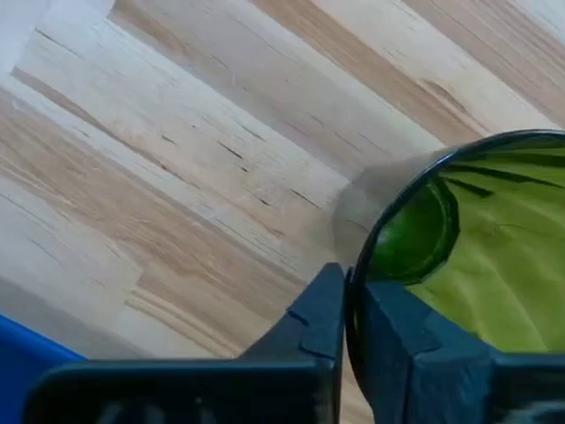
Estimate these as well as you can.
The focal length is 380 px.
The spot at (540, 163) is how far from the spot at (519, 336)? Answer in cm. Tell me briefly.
It comes to 5.9 cm.

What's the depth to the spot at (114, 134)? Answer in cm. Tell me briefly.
About 19.2 cm from the camera.

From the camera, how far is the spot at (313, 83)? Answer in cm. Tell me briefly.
I'd estimate 19.0 cm.

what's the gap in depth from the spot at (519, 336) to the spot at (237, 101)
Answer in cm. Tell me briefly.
Roughly 6.8 cm farther from the camera.

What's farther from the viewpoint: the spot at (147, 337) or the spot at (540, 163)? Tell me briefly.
The spot at (147, 337), I'd say.

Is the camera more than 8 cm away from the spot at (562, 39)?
Yes

